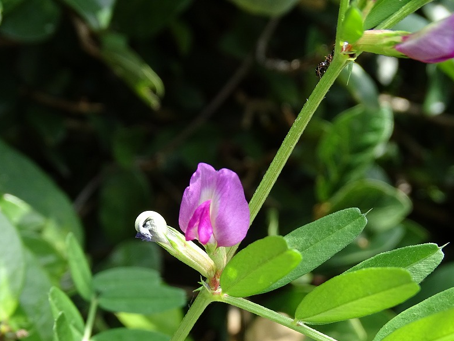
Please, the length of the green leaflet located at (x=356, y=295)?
2.0 cm
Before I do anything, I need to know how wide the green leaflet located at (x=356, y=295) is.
0.7 cm
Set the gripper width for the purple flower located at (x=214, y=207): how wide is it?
1.3 cm
